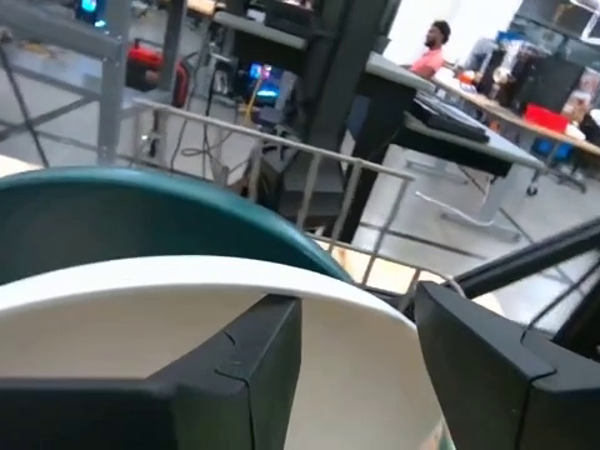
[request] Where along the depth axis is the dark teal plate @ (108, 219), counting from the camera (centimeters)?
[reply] The dark teal plate @ (108, 219) has a depth from the camera of 15.0 cm.
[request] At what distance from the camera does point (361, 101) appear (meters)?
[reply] Point (361, 101) has a depth from the camera of 0.903 m.
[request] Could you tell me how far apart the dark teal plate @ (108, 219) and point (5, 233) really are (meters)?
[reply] Point (5, 233) lies at a distance from the dark teal plate @ (108, 219) of about 0.039 m.
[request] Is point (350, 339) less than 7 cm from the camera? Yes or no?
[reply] No
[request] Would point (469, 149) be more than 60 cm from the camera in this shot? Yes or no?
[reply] Yes
